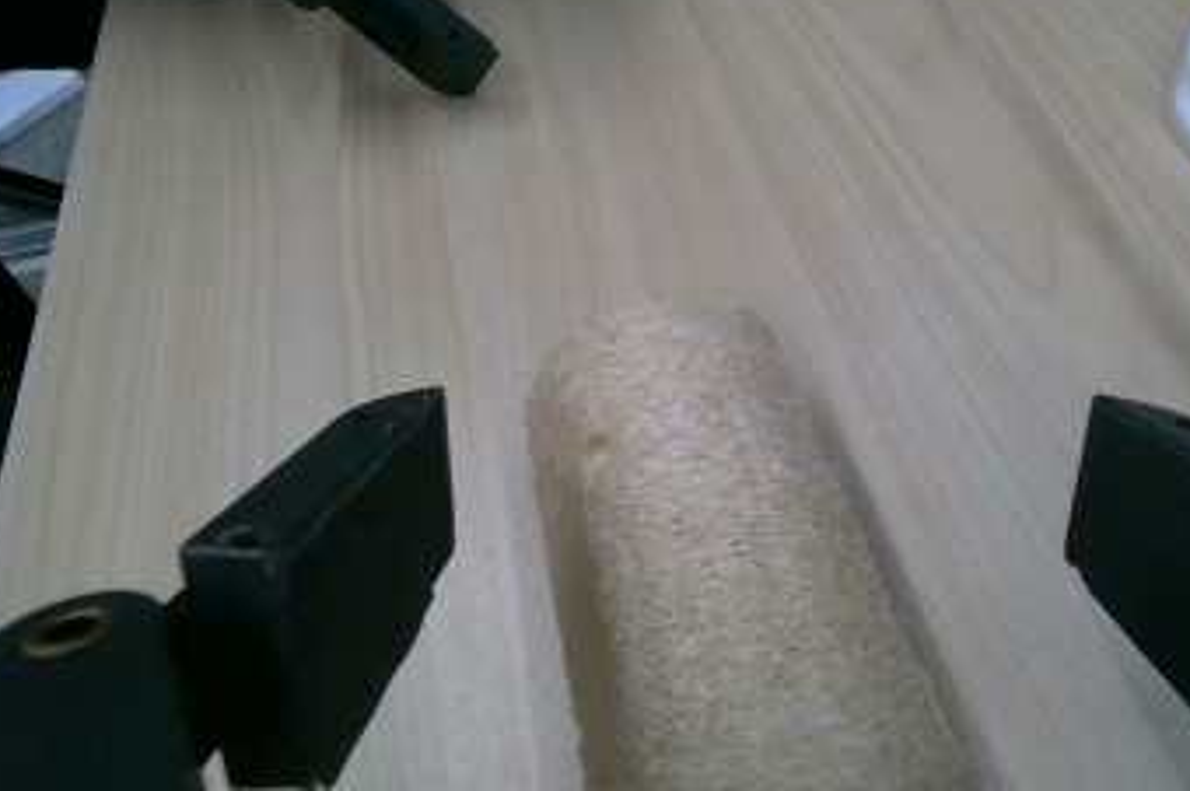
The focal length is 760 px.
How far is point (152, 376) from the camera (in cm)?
18.4
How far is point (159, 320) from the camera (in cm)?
19.3
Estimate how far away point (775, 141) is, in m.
0.20
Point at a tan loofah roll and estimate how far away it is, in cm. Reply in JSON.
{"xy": [743, 673], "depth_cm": 9.1}
